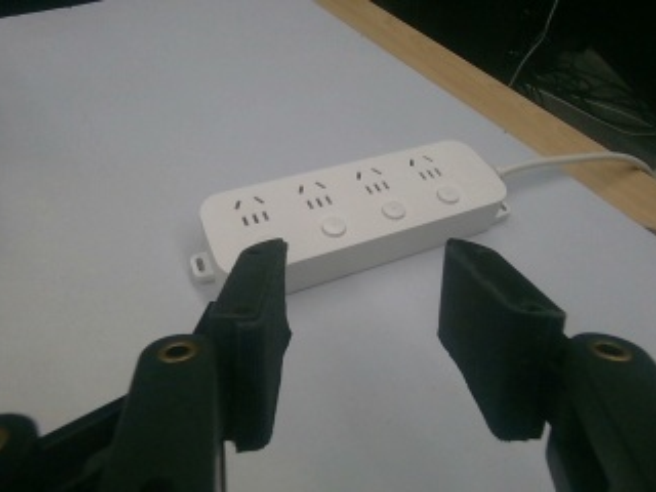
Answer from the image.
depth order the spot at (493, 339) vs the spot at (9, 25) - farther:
The spot at (9, 25)
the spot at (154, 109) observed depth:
370 mm
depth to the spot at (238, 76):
413 mm
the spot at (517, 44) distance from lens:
1676 mm
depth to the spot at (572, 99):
1727 mm
